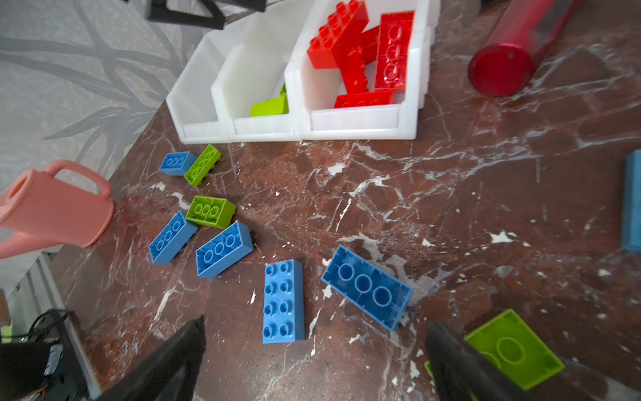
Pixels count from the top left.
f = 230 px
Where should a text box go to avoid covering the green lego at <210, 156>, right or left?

right

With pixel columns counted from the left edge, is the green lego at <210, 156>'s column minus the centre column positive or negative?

negative

